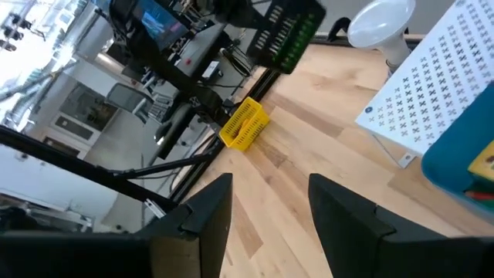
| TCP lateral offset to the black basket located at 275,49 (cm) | right by 3.5 |
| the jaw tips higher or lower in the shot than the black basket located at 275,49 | lower |
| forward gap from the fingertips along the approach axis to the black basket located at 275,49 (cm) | 34.1 |
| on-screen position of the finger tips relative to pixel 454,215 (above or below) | above |
